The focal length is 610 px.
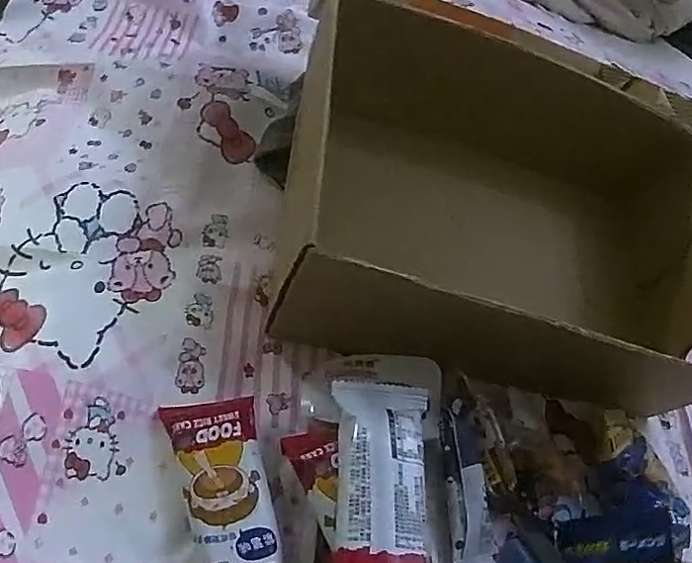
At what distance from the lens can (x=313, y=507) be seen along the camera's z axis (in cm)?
24.3

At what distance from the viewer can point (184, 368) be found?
11.31 inches

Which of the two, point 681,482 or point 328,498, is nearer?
point 328,498

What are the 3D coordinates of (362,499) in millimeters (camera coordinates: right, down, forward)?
(8, 83, 226)

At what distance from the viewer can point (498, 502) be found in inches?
11.21

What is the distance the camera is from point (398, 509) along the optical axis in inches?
8.90

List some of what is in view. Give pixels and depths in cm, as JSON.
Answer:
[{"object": "white rice-cake packet", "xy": [236, 516], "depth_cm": 23.4}, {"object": "open cardboard box", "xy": [503, 309], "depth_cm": 26.2}, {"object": "patterned bedspread", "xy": [53, 140], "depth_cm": 37.5}, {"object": "red-and-white packet", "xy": [380, 507], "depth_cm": 22.4}]

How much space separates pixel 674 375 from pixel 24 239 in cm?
37.4

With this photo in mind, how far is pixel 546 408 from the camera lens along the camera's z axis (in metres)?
0.364

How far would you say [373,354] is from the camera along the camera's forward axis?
1.041 feet

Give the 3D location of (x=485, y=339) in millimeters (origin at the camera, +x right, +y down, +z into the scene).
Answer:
(69, 27, 294)

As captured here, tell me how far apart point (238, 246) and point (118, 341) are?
0.104 meters

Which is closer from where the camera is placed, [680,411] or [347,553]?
[347,553]

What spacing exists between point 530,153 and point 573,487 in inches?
9.34

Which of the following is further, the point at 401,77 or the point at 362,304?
the point at 401,77

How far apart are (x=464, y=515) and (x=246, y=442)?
0.111 metres

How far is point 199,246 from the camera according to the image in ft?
1.149

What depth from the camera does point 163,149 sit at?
1.308ft
